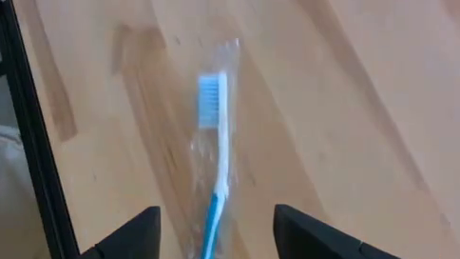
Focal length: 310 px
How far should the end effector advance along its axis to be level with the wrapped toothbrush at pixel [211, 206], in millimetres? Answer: Roughly 49 millimetres.
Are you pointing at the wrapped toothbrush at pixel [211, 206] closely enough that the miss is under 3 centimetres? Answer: Yes.
